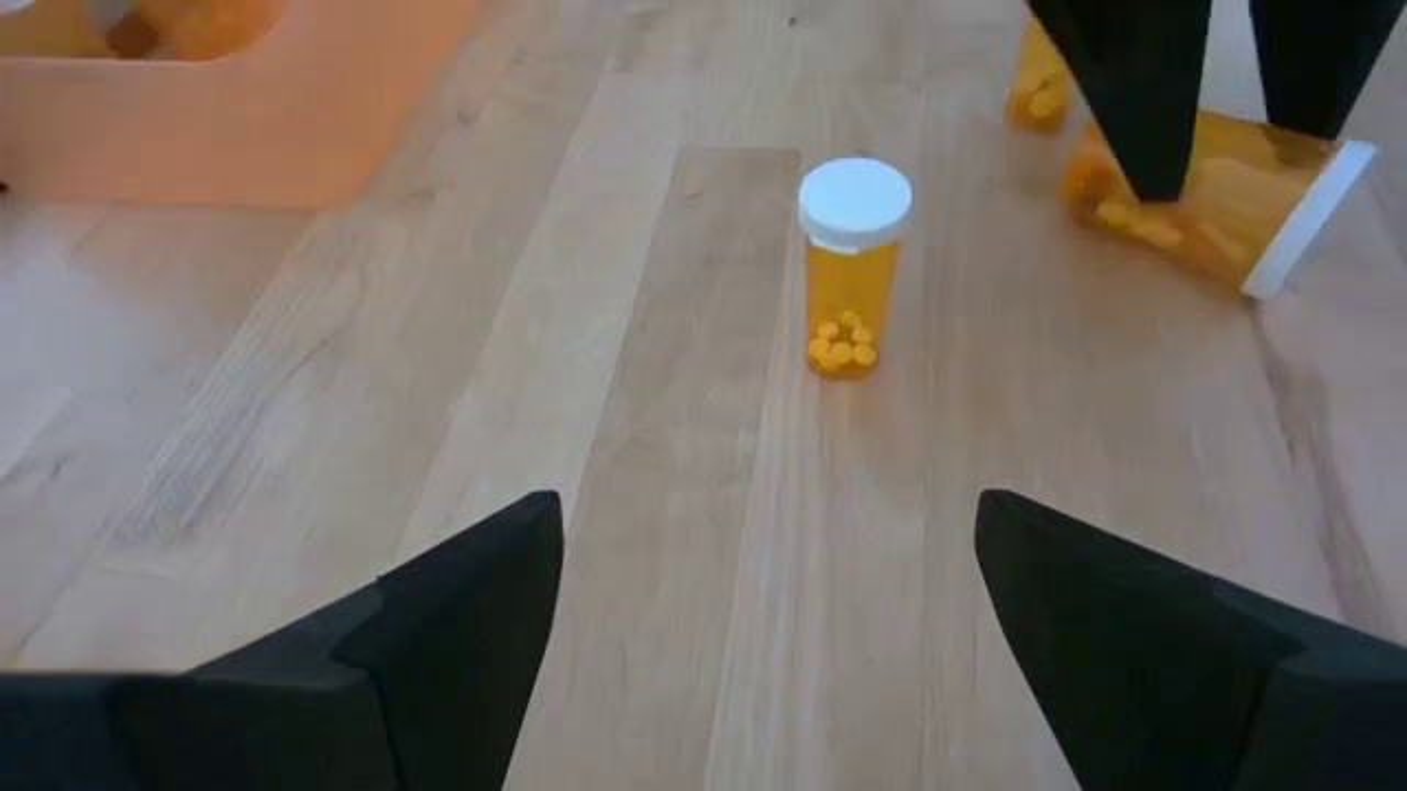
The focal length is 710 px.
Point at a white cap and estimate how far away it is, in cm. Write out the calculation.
Pixel: (858, 194)
Opposite edges: (799, 205), (911, 205)
Apparent span = 911 - 799 = 112 px
Physical span ~ 2.6 cm
Depth = focal length * physical span / apparent span = 710 * 2.6 / 112 = 16.5 cm
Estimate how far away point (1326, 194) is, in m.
0.181
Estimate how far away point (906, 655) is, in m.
0.166
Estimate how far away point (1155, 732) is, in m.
0.071
